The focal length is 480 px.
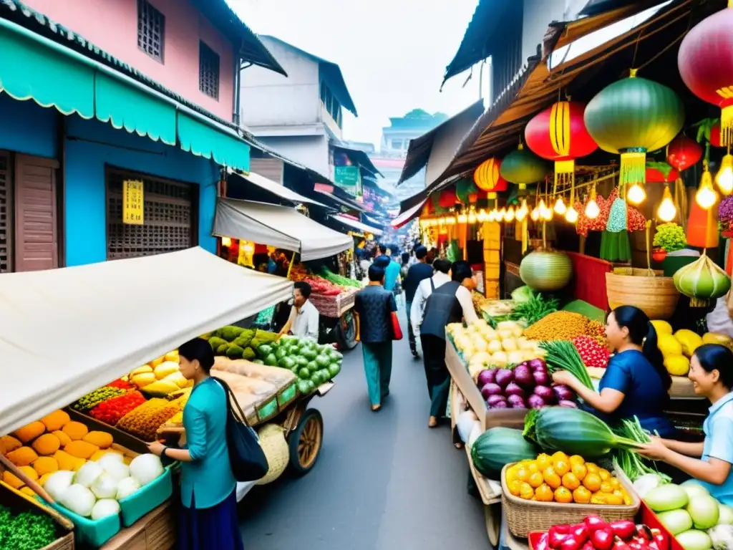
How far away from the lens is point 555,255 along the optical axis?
6426 millimetres

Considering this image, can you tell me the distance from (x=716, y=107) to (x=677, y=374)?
2.16 metres

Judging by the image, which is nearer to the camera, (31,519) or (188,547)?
(31,519)

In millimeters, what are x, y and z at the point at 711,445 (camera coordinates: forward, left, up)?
(2646, -1913, -946)

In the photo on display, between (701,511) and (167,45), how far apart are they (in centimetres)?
933

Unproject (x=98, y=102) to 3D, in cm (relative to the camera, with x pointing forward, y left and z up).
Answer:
(392, 220, 141)

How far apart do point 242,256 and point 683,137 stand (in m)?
7.92

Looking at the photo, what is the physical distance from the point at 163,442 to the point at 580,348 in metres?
3.82

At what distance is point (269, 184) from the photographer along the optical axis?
11656mm

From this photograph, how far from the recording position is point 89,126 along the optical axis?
5383 mm

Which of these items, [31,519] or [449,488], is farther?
[449,488]

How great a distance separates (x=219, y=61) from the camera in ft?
33.3

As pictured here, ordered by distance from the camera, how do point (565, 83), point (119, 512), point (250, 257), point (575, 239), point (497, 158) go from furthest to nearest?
point (250, 257)
point (575, 239)
point (497, 158)
point (565, 83)
point (119, 512)

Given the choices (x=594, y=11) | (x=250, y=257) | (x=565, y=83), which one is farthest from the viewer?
(x=250, y=257)

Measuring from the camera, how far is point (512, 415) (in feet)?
12.7

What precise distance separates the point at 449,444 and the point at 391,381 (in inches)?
107

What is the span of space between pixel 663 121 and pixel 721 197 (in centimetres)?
209

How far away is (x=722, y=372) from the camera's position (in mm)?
2723

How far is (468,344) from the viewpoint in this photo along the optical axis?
5.32 metres

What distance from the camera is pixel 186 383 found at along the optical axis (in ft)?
15.0

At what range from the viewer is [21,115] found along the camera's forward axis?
4.46 metres

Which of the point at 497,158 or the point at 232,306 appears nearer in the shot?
the point at 232,306

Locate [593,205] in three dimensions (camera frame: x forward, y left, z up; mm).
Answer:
(4535, -2150, 656)
